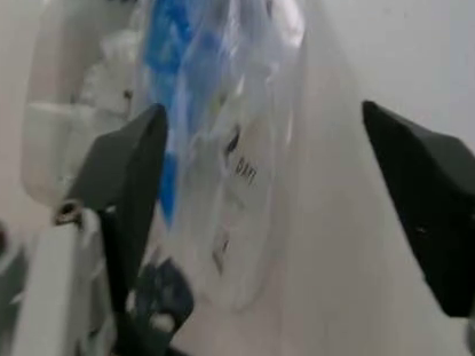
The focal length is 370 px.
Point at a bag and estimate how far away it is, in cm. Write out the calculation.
Position in the image: (205, 46)
Opposite edges: (37, 45), (295, 93)
Apparent span = √((295 − 37)² + (93 − 45)²) = 262 px
True span ≈ 29.0 cm
Depth = focal length × true span / apparent span = 370 × 29.0 / 262 = 41.0 cm
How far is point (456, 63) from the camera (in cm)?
39.4
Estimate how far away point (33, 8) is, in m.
0.544
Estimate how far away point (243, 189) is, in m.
0.407
